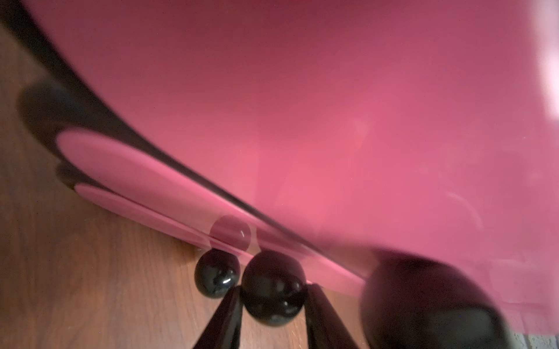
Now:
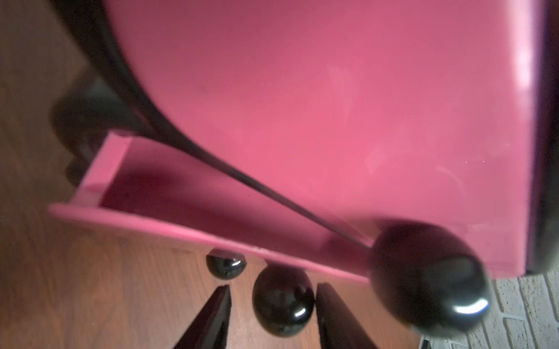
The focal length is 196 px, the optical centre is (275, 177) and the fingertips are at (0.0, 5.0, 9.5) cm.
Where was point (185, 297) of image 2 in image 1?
[171, 309]
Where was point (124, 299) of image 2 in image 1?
[106, 304]
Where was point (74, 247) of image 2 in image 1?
[63, 244]
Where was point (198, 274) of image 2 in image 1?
[187, 286]
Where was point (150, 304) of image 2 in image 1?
[133, 313]
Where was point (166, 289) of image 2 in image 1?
[152, 298]
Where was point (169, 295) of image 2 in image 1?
[154, 305]
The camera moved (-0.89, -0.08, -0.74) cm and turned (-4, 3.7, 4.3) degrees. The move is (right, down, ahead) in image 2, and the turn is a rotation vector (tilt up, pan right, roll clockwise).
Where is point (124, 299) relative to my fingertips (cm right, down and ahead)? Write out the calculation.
Same point in image 1: (106, 304)
Lens distortion: small
With the camera's turn undone = (106, 304) rotated by (4, -3.7, -4.3) degrees = (101, 305)
Parallax in x = 101 − 124 = -23 px
Pixels from centre = 101 − 275 = -174 px
Depth = (focal length × move right − pixels from centre × move ahead) ÷ parallax = (196 × (-0.89) − (-174) × (-0.74)) ÷ (-23) = (-174.44 − 128.76) ÷ (-23) = -303.2 ÷ (-23) = 13.2 cm
Right of the camera ≈ -10.2 cm
Down from the camera ≈ 7.7 cm
Offset = (right, down, depth) − fingertips = (-10.2, 7.7, 13.2) − (0.0, 5.0, 9.5) = (-10.2, 2.7, 3.7) cm
Between the fingers? no
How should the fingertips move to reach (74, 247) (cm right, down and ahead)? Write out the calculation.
Same point in image 1: (63, 244)
Lens distortion: small
With the camera's turn undone = (63, 244) rotated by (4, -3.7, -4.3) degrees = (45, 250)
Parallax in x = 45 − 74 = -29 px
Pixels from centre = 45 − 275 = -230 px
Depth = (focal length × move right − pixels from centre × move ahead) ÷ parallax = (196 × (-0.89) − (-230) × (-0.74)) ÷ (-29) = (-174.44 − 170.2) ÷ (-29) = -344.64 ÷ (-29) = 11.9 cm
Right of the camera ≈ -12.2 cm
Down from the camera ≈ 3.9 cm
Offset = (right, down, depth) − fingertips = (-12.2, 3.9, 11.9) − (0.0, 5.0, 9.5) = (-12.2, -1.1, 2.4) cm
Between the fingers? no
